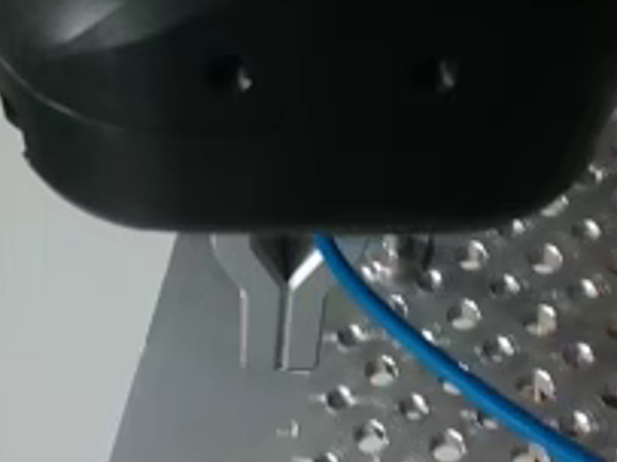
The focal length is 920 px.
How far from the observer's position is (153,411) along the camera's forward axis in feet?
0.860

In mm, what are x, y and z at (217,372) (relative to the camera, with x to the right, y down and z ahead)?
(-26, 41, 266)

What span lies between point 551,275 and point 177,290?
11.0 cm

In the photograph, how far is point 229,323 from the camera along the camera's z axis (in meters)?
0.275

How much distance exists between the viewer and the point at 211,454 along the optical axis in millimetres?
252

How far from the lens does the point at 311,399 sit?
0.843ft

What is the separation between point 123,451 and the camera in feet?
0.841

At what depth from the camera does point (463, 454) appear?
242 millimetres

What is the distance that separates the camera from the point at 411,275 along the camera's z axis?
0.274 m

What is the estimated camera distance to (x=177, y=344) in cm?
27.4

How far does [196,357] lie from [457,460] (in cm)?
8.1

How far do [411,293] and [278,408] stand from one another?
0.052 meters

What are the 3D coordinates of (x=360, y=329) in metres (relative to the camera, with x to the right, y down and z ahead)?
(0.015, 0.029, 0.268)

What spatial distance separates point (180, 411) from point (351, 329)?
0.055 m

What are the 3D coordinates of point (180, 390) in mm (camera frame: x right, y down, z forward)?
(-37, 47, 265)

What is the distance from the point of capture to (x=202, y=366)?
268 millimetres
